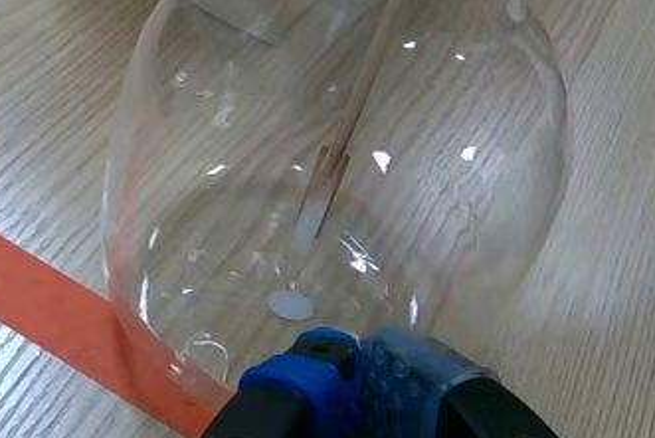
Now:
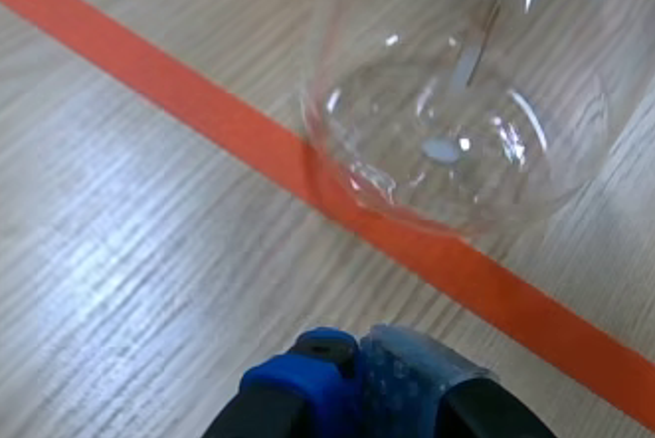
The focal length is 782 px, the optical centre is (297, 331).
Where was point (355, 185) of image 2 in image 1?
[177, 370]
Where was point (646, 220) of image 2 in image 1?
[534, 377]
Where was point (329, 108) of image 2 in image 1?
[143, 260]
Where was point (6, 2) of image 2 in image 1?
out of view
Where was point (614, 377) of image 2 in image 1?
out of view
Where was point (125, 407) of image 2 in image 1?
out of view
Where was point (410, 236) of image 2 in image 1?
hidden
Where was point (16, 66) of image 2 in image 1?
out of view
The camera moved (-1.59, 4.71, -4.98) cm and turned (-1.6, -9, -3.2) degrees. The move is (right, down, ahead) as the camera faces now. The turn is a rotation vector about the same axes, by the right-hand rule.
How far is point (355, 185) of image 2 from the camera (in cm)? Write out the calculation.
Match in image 1: (177, 370)
Lens distortion: small
With the camera's turn undone = (177, 370) rotated by (1.6, 9, 3.2) degrees = (299, 345)
Parallax in y = 345 - 185 = 160 px
Pixels from centre = 345 - 331 = 14 px
Depth = (focal length * move down - pixels from centre * move ahead) / parallax = (782 * 4.71 - 14 * (-4.98)) / 160 = (3683.22 - (-69.72)) / 160 = 3752.94 / 160 = 23.5 cm
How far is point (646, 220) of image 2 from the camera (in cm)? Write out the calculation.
Match in image 1: (534, 377)
Lens distortion: small
With the camera's turn undone = (534, 377) rotated by (1.6, 9, 3.2) degrees = (673, 375)
Parallax in y = 375 - 220 = 155 px
Pixels from centre = 375 - 331 = 44 px
Depth = (focal length * move down - pixels from centre * move ahead) / parallax = (782 * 4.71 - 44 * (-4.98)) / 155 = (3683.22 - (-219.12)) / 155 = 3902.34 / 155 = 25.2 cm
